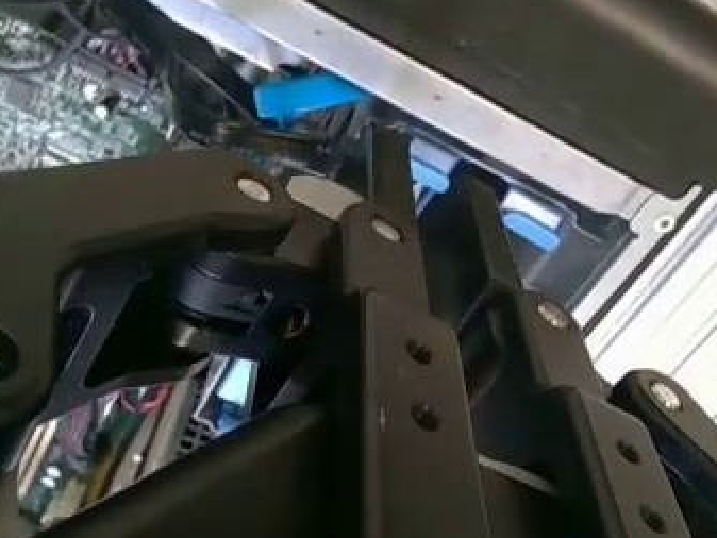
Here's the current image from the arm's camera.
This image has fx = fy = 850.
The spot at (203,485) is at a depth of 7.6 cm.
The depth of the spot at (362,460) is 7.7 cm.
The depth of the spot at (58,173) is 9.6 cm.
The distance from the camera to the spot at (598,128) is 18.0 cm.
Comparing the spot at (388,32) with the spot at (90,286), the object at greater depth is the spot at (388,32).
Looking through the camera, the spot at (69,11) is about 32.6 cm away.
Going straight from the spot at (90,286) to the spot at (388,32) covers 10.1 cm.
